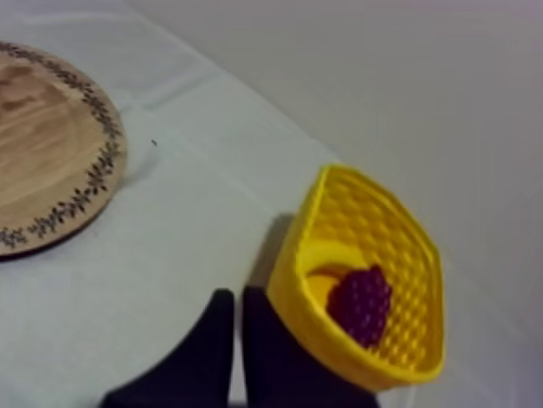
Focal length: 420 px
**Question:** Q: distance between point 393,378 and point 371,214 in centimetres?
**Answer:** approximately 20.7 centimeters

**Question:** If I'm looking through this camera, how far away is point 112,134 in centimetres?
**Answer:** approximately 41.7 centimeters

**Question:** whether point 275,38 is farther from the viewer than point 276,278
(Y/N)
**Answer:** Y

